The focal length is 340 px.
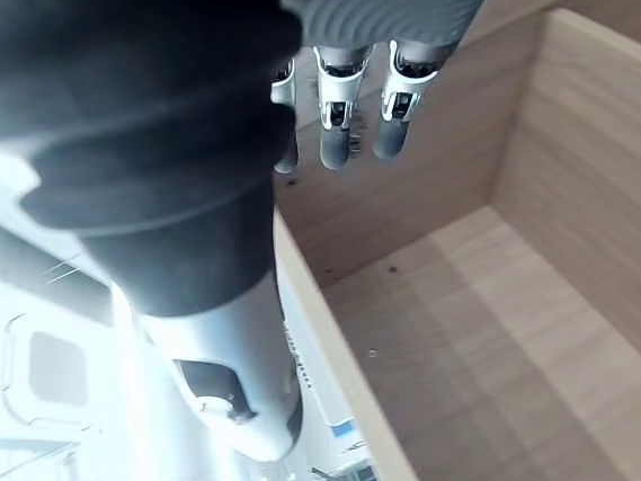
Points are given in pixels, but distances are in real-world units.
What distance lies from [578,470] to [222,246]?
45.8 centimetres

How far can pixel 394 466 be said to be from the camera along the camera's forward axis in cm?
20.4

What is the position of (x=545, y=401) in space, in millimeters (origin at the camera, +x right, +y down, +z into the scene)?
(245, 176, 388)

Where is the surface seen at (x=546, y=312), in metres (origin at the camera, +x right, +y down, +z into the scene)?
(0.277, 0.089, 0.441)

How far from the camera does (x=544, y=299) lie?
1.475 ft

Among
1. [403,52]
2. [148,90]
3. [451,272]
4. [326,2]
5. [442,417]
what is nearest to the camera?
[148,90]

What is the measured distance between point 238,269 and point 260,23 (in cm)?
4.5

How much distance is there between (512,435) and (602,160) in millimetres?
291

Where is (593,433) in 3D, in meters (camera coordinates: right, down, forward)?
(0.280, 0.199, 0.367)

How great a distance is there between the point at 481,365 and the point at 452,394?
5.1 centimetres

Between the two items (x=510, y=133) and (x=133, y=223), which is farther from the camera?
(x=510, y=133)

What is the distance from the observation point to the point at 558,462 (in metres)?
0.358

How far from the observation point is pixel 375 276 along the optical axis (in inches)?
19.72

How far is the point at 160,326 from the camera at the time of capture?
0.075 metres

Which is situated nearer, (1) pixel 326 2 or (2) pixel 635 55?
(1) pixel 326 2

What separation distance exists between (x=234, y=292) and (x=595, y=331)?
0.495 m

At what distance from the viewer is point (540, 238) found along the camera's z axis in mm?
464

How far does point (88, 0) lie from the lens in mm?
37

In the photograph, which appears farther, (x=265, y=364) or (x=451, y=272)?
(x=451, y=272)

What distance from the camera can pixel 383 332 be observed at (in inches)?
17.87

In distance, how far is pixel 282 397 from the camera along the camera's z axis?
0.328 ft

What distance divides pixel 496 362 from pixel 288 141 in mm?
439

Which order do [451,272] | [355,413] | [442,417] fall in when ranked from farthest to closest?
[451,272] → [442,417] → [355,413]
